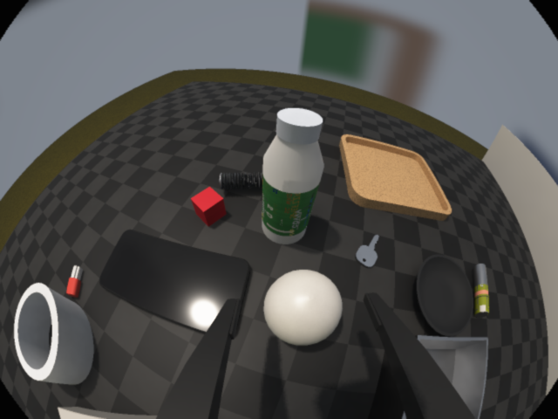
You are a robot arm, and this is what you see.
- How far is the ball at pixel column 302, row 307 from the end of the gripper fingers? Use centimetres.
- 1.8 cm
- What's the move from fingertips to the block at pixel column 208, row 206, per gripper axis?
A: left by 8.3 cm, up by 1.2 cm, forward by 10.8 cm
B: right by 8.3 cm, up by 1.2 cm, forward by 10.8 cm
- A: left by 8.3 cm, up by 1.2 cm, forward by 10.8 cm
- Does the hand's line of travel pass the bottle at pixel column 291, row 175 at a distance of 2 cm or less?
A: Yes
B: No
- B: No
